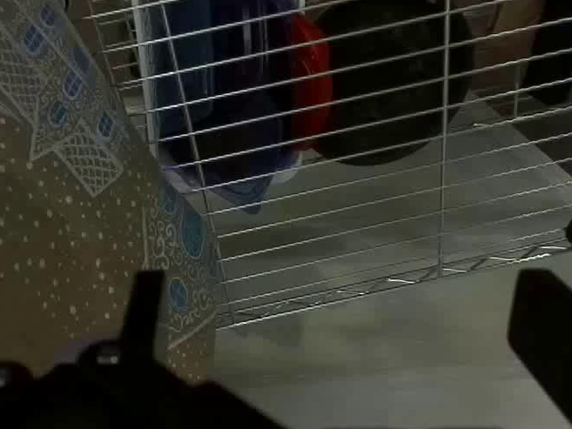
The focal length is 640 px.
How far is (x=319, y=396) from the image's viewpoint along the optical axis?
83.9cm

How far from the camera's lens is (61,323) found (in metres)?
0.363

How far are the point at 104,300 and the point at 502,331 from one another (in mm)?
688

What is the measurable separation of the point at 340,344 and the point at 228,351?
0.522 feet

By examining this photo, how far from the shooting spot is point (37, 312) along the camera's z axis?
1.132 feet

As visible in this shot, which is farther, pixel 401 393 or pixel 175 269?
pixel 401 393

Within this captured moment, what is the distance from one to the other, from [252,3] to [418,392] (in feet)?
1.735

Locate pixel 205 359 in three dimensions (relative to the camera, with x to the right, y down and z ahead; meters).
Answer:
(-0.064, 0.116, 0.503)

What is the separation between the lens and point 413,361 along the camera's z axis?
88.7 cm

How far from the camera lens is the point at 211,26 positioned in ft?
2.257

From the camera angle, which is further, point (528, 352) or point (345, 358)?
point (345, 358)

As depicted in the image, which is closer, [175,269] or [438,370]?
[175,269]

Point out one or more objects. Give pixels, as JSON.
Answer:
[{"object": "wire shelf", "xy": [438, 272]}, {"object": "white-rimmed tub", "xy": [142, 35]}]

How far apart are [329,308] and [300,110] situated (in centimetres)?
33.9

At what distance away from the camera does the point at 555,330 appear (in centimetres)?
14.6

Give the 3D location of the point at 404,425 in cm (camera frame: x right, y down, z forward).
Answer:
(14.6, 26.5, 80.7)

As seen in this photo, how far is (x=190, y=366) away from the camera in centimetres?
47.6

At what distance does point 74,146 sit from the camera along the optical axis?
41.0 cm
